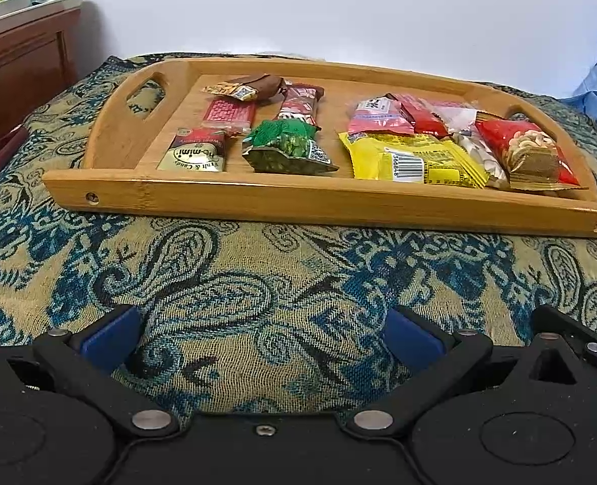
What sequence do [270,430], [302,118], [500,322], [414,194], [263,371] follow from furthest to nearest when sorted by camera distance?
1. [302,118]
2. [414,194]
3. [500,322]
4. [263,371]
5. [270,430]

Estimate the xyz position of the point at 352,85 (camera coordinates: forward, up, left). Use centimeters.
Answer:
(36.6, 16.2, -5.8)

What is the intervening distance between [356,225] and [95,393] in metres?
0.16

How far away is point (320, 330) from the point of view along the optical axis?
152 millimetres

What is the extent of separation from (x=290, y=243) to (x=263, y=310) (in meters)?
0.04

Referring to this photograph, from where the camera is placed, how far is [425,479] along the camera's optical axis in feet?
0.16

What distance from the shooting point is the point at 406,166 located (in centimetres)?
20.6

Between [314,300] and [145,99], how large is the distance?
243mm

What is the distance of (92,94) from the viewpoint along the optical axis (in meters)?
0.37

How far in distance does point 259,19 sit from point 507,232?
51.1cm

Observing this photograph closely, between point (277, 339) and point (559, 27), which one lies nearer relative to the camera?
point (277, 339)

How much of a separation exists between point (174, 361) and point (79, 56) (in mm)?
655

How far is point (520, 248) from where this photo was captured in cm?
19.8

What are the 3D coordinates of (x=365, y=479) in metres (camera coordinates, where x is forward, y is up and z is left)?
(0.049, -0.036, -0.011)

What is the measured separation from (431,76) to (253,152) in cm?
28.9

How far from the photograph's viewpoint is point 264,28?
1.759 feet

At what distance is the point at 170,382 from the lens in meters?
0.13

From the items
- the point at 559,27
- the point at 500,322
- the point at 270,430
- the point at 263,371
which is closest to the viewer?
the point at 270,430

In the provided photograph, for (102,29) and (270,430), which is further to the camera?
(102,29)

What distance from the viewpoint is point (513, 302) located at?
0.17 metres

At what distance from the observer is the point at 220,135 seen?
0.23 meters

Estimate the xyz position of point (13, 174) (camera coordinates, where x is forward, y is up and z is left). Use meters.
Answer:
(0.233, 0.051, 0.223)

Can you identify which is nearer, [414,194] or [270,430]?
[270,430]
